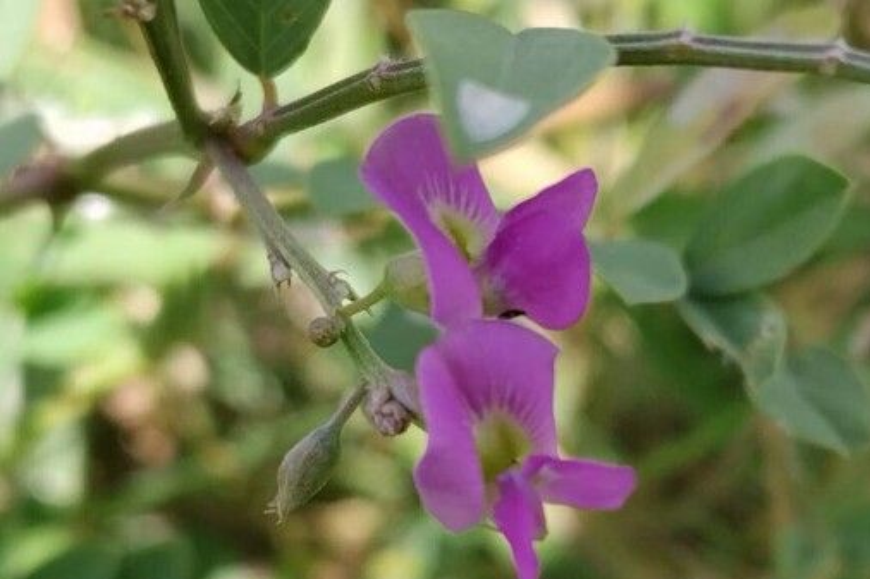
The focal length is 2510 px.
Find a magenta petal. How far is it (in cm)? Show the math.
Location: (415, 196)
Opposite edges: (399, 119), (471, 316)
Size in the image = √((471 - 399)² + (316 - 119)²) = 210 px
Actual size ≈ 1.5 cm
Depth = focal length × actual size / size in the image = 2510 × 1.5 / 210 = 17.9 cm
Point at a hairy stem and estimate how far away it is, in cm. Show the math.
Location: (296, 256)
Opposite edges: (210, 140), (385, 378)
Size in the image = √((385 - 210)² + (378 - 140)²) = 295 px
Actual size ≈ 2.1 cm
Depth = focal length × actual size / size in the image = 2510 × 2.1 / 295 = 17.9 cm
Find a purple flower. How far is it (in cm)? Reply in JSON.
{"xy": [502, 440], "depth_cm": 17.6}
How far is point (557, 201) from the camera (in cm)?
17.9
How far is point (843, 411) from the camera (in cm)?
22.0
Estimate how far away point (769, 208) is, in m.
0.211
